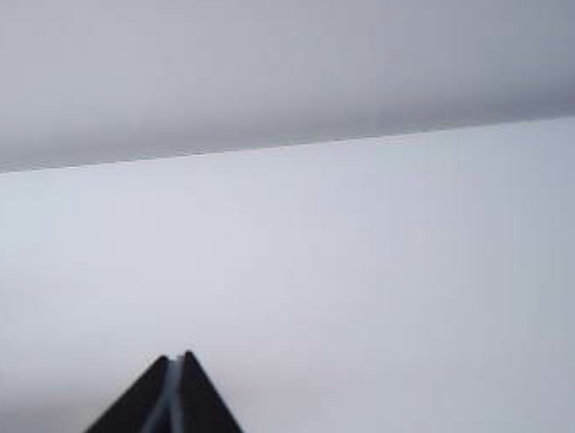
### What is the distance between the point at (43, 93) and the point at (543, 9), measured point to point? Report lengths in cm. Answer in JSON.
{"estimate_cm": 35.9}

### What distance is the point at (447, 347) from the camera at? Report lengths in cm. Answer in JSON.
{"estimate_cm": 32.6}

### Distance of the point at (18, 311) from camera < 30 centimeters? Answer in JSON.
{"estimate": false}

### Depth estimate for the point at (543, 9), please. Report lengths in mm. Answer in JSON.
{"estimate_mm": 566}

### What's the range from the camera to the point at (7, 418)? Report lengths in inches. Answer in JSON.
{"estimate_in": 11.9}

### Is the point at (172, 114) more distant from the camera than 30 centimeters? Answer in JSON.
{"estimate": true}

